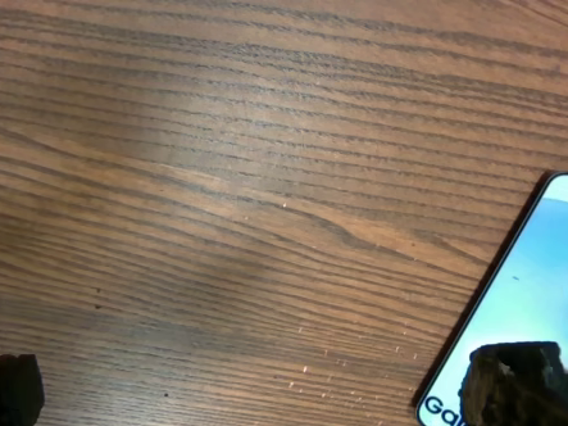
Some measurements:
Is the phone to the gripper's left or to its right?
Right.
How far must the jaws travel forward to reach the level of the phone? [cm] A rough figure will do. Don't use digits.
Twelve centimetres.
